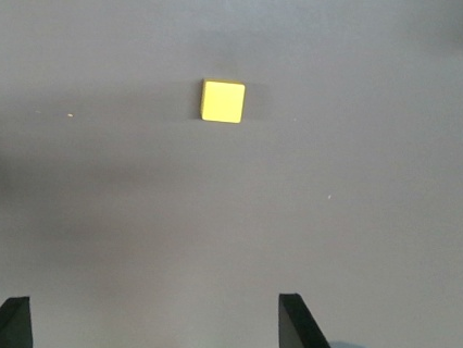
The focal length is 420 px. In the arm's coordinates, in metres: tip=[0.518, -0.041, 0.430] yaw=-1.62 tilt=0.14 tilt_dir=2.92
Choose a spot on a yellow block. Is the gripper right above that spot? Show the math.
Yellow block: pixel (222, 96)
Going straight down, the gripper lands at: (179, 114)
Offset right in the image ≈ 0.057 m
Offset up in the image ≈ 0.030 m
Image right, in the arm's axes = (cos(yaw), sin(yaw)) = (cos(-1.62), sin(-1.62)) = (-0.049, -0.999)
Image up, in the arm's axes = (-sin(yaw), cos(yaw)) = (0.999, -0.049)
Move = offset right × image right + offset up × image up = 0.057 × (-0.049, -0.999) + 0.030 × (0.999, -0.049) = (0.027, -0.058) m
Target = tip + move = (0.518, -0.041) + (0.027, -0.058) = (0.545, -0.099) m
Distance to move = √(0.027² + (-0.058)²) = 0.064 m
Lined up (within 0.02 m)? 0.064 ≥ 0.02, so no
